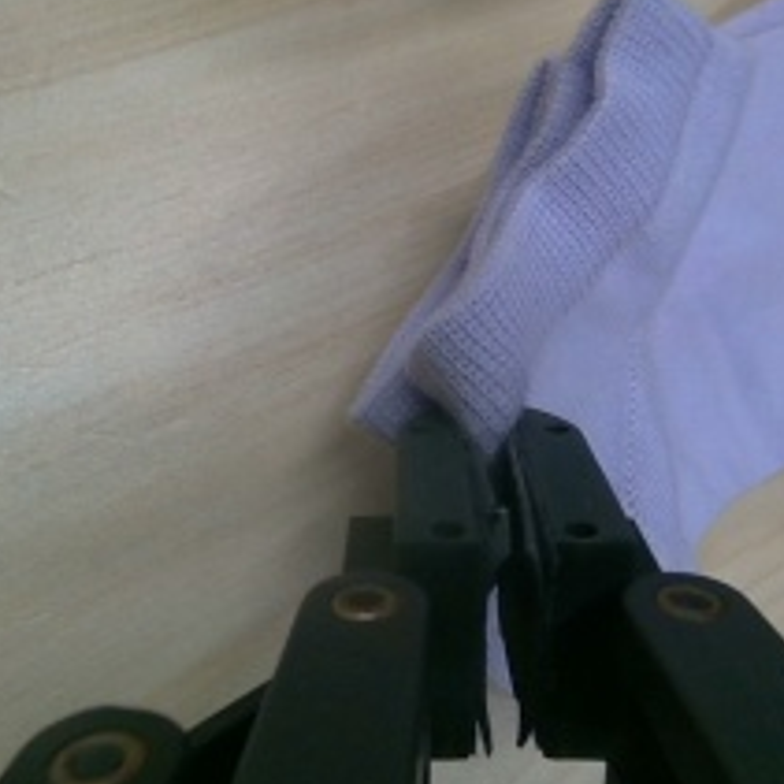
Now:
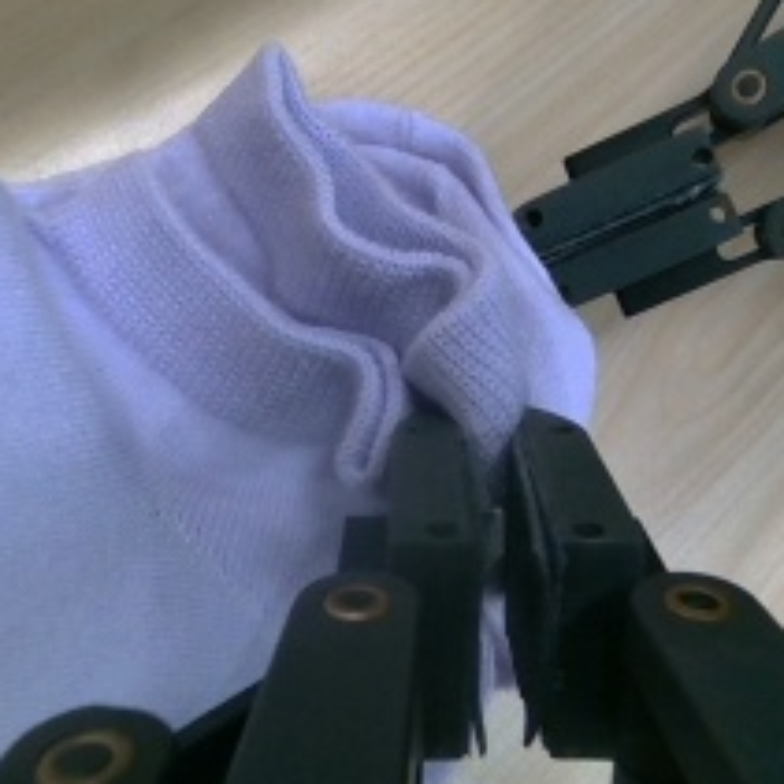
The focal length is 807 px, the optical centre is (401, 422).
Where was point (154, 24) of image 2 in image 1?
out of view
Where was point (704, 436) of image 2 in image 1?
out of view
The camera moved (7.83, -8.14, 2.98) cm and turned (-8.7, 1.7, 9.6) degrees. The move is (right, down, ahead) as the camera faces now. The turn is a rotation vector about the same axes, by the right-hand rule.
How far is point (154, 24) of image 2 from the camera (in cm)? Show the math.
Match in image 1: out of view, so can't triangulate
Depth by eye ~ 12.9 cm
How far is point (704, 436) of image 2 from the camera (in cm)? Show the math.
Match in image 1: out of view, so can't triangulate
Depth by eye ~ 17.2 cm
